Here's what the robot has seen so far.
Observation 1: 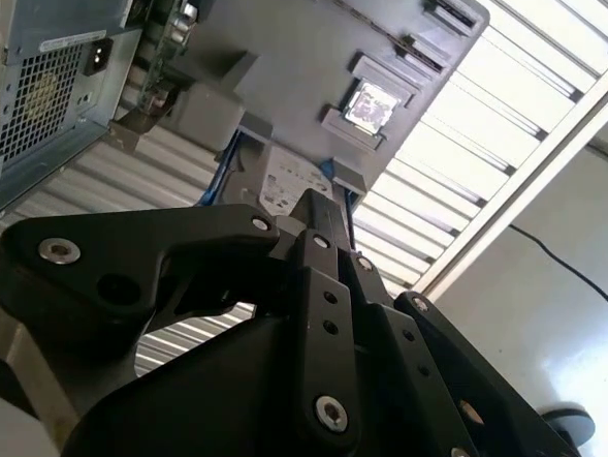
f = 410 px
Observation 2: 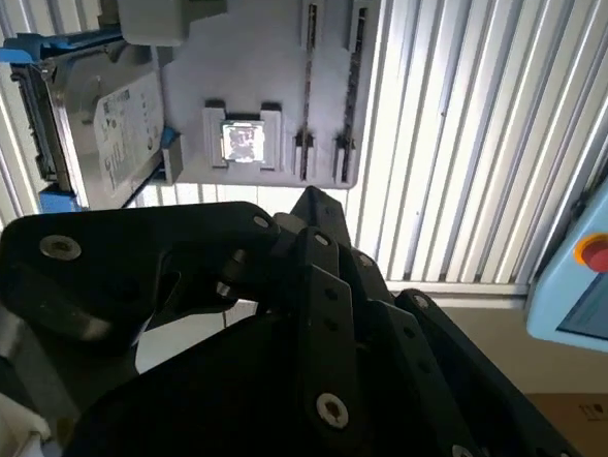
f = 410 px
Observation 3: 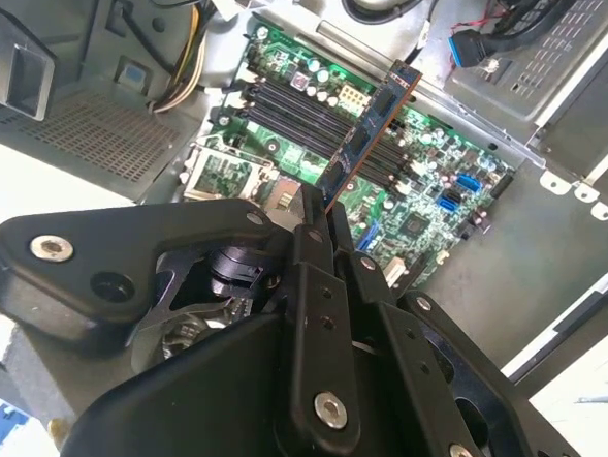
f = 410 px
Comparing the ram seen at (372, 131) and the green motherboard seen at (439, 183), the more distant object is the green motherboard.
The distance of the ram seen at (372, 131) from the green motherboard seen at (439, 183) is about 22.8 cm.
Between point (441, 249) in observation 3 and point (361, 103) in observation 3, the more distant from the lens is point (441, 249) in observation 3.
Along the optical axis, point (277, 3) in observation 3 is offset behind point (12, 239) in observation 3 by 22.2 cm.
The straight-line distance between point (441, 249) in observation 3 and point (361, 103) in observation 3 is 16.3 cm.
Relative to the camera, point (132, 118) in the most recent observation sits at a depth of 28.2 cm.
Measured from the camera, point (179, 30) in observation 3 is 30.1 cm away.
